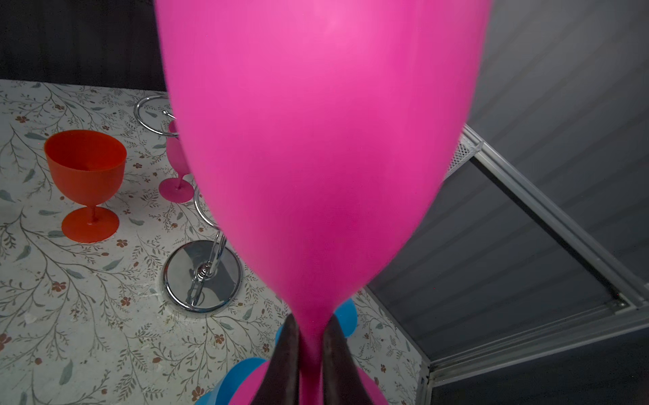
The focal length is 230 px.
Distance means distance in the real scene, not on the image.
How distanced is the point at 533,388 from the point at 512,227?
0.986 feet

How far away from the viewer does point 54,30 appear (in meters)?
0.529

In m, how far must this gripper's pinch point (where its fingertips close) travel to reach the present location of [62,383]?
0.412

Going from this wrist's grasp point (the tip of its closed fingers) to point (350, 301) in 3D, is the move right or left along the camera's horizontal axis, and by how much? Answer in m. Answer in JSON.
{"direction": "right", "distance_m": 0.070}

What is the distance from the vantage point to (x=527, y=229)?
0.475 metres

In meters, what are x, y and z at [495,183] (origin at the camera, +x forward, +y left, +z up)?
(0.483, -0.390, 0.027)

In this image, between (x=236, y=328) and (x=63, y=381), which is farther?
(x=236, y=328)

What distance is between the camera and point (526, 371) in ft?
1.604

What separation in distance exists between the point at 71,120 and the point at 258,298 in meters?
0.572

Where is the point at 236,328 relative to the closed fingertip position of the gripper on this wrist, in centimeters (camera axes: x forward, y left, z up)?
(34.1, 14.5, -18.5)

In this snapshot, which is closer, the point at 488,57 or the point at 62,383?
the point at 62,383

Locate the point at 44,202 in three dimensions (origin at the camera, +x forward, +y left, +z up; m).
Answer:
(0.398, 0.471, -0.008)

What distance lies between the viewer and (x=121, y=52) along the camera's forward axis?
649 millimetres

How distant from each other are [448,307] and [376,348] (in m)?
0.220

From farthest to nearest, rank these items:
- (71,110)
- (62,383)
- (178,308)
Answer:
(71,110), (178,308), (62,383)

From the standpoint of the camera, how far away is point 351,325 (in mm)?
388

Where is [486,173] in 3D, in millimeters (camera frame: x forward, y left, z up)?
(487, -374, 47)

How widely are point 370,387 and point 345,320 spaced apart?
0.352m

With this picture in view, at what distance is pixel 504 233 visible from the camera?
1.632 feet

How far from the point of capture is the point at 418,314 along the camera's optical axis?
66.0 cm

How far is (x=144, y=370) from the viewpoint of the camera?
33.7cm

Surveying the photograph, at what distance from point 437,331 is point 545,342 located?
0.222 meters

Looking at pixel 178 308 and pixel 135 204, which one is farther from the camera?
pixel 135 204

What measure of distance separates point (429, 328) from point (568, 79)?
2.018ft

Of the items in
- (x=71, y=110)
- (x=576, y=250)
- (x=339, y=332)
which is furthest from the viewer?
(x=71, y=110)

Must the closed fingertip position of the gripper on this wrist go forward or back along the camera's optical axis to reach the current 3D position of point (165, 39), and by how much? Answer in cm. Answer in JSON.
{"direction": "back", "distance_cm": 3.7}

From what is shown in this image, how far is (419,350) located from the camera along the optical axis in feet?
2.164
